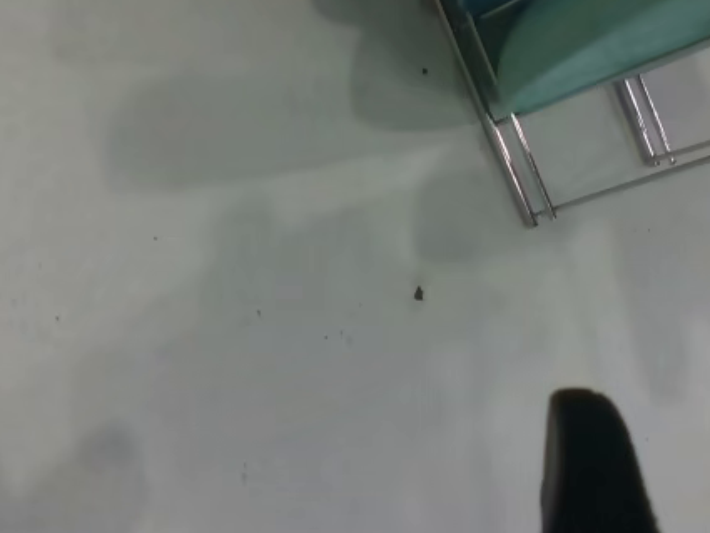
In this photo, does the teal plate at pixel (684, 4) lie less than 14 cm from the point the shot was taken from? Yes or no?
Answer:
No.
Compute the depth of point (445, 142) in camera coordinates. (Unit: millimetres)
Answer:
It's roughly 348 mm from the lens.
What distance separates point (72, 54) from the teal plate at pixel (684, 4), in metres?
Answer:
It's about 0.158 m.
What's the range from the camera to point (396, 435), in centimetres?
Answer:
I'd estimate 31.6 cm.
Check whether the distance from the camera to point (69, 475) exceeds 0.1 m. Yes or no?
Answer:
Yes.
